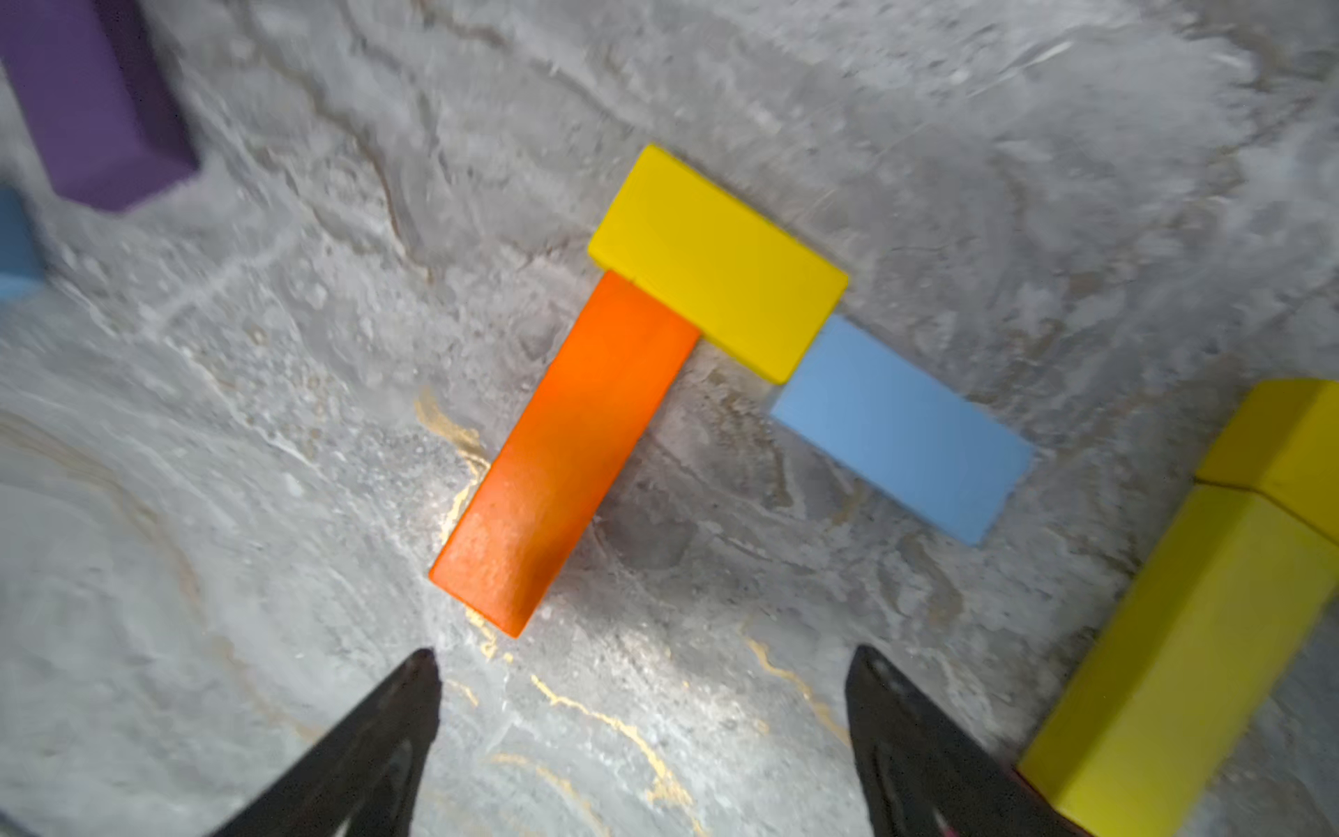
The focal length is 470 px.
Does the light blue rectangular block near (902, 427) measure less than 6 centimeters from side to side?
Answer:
yes
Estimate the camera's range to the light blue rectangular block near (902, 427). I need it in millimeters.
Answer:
Close to 117 millimeters.
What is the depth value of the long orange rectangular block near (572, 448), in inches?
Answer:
Looks like 4.8 inches.
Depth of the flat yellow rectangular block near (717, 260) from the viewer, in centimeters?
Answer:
Roughly 11.8 centimeters from the viewpoint.
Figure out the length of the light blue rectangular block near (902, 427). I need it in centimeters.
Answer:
Estimated 6.0 centimeters.
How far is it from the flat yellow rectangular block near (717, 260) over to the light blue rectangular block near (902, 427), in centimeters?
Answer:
That's roughly 6.1 centimeters.
